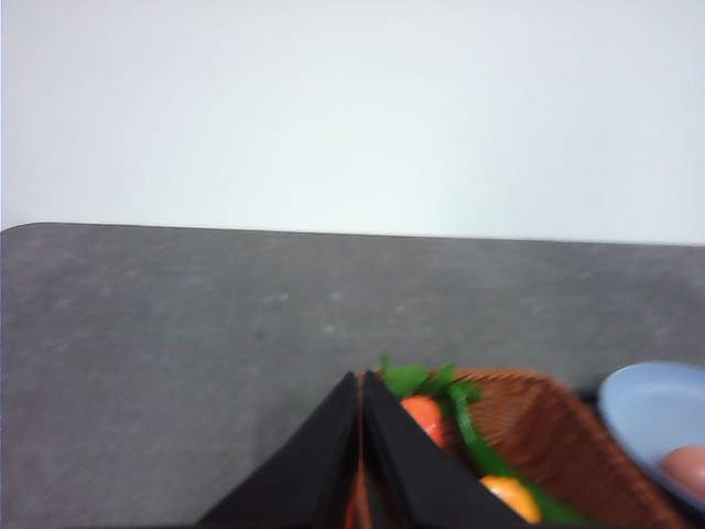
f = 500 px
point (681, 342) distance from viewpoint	25.6 in.
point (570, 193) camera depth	35.0 in.
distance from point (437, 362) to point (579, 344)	7.7 in.
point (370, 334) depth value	22.9 in.
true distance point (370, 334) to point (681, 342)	16.1 in.
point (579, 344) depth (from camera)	24.3 in.
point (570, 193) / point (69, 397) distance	31.5 in.
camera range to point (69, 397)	17.3 in.
